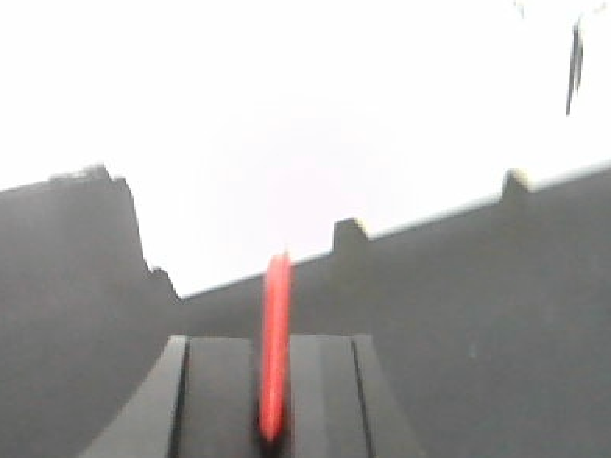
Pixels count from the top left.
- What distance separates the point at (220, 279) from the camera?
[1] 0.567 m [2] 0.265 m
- 1
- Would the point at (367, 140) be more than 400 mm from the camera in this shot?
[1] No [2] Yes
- 2
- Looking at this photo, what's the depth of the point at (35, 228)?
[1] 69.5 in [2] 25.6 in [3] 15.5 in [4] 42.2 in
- 2
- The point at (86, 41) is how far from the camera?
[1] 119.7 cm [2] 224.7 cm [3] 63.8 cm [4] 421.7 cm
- 3
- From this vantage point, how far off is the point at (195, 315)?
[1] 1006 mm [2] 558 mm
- 2
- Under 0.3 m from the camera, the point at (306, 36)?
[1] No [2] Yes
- 1
